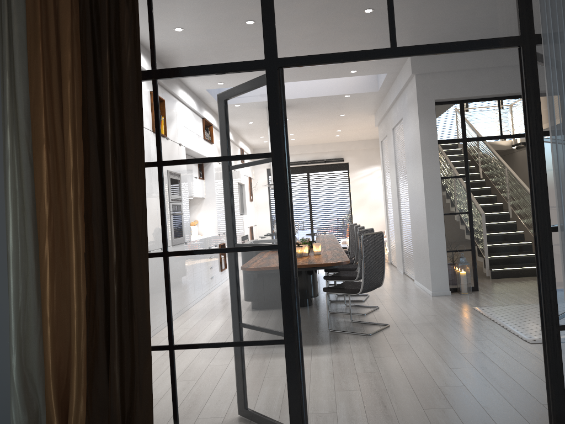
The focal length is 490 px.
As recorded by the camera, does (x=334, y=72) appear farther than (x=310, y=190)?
No

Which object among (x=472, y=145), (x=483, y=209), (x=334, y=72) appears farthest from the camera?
(x=472, y=145)

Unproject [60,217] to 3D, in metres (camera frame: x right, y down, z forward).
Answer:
(-1.14, 0.10, 2.51)

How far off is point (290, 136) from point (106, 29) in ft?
36.2

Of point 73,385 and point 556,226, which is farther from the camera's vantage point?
point 556,226

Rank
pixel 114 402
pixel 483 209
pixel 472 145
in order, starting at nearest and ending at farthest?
pixel 114 402
pixel 483 209
pixel 472 145

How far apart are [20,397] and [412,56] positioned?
8.89ft

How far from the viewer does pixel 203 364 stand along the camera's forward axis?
8.97 feet

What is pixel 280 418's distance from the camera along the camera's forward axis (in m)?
2.70

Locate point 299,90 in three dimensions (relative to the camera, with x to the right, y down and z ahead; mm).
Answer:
(307, -1988, 8932)

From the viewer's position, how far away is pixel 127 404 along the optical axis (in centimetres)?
239

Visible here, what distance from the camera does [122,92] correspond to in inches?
96.4

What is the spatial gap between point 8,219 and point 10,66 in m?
0.81

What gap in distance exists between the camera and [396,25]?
8.85 feet

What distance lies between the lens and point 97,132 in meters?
2.48

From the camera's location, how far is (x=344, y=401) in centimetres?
328

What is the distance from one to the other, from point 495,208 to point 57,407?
8.88m

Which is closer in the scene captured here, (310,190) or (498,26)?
(498,26)

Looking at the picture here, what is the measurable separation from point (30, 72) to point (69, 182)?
0.63 meters

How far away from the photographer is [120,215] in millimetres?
2451

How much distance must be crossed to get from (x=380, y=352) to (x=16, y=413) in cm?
290

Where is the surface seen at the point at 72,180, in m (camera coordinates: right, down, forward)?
(-1.06, -0.10, 2.46)

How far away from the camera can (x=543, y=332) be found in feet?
8.57
